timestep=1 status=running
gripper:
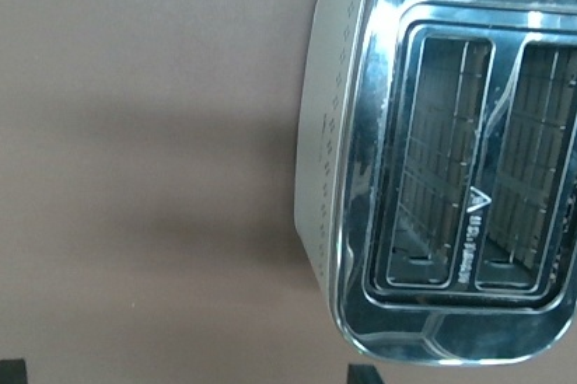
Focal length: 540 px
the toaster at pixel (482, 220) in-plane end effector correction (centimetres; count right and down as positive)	[+15.4, -2.0]
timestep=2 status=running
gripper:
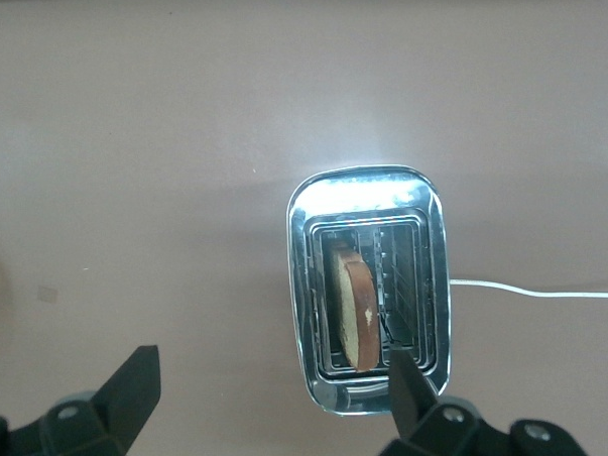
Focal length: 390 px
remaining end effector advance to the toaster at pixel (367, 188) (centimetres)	21.3
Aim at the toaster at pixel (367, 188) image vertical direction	up
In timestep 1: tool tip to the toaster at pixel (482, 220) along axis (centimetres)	13.8
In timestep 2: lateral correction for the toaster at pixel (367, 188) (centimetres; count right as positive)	+7.3
